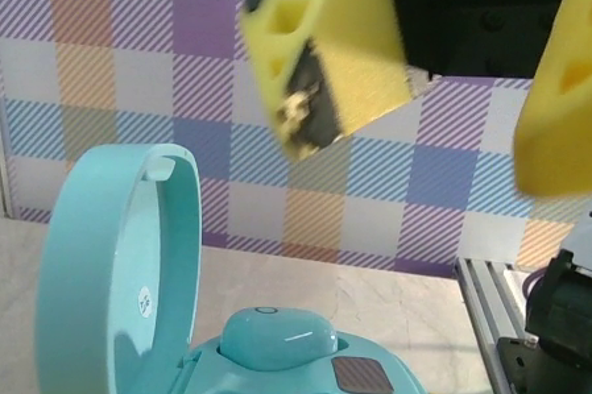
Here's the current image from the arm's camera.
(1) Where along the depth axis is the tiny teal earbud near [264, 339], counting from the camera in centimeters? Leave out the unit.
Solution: 8.5
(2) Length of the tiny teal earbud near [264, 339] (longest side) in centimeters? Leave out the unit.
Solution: 2.0
